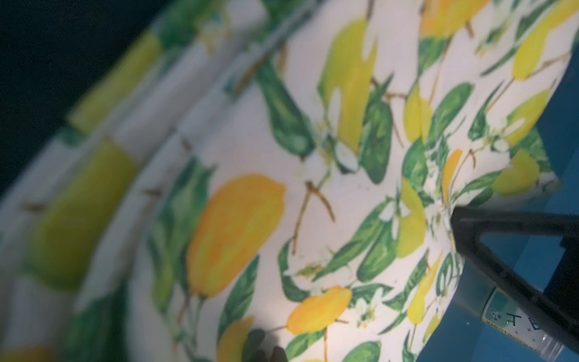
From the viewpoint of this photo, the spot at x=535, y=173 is 0.168 m away.
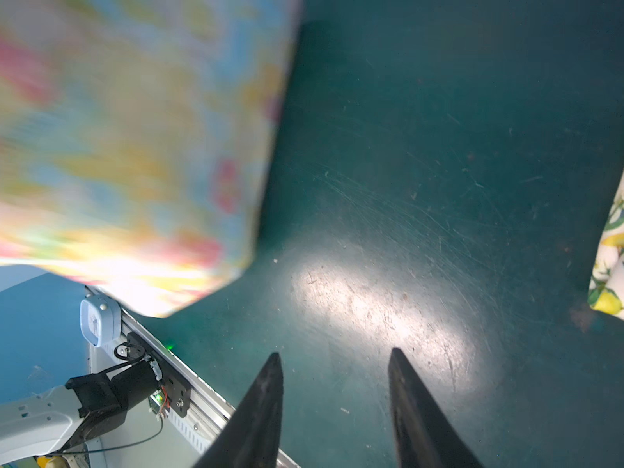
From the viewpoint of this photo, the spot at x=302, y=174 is 0.302 m away.
